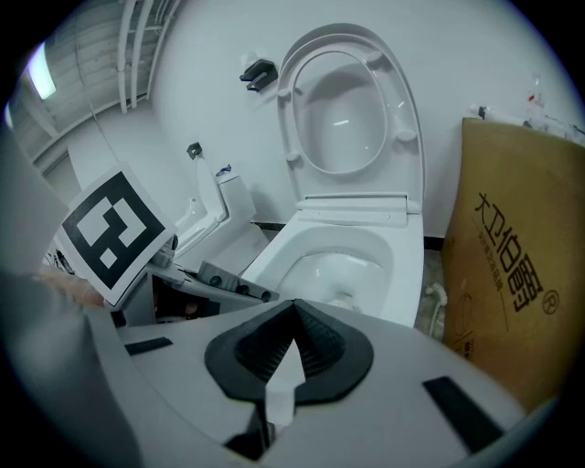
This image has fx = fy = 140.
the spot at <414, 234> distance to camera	23.8 centimeters.
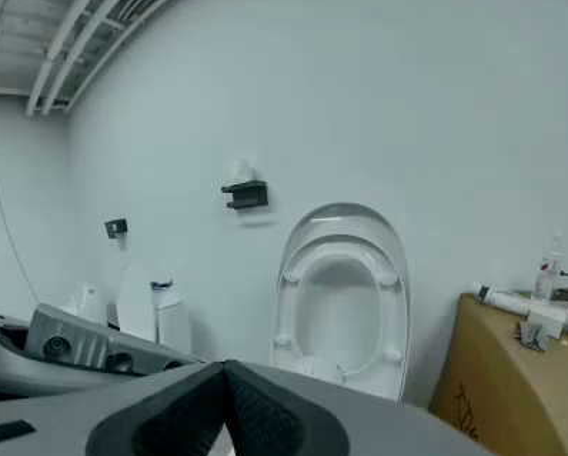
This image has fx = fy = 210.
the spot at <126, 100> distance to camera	121.2 centimeters.
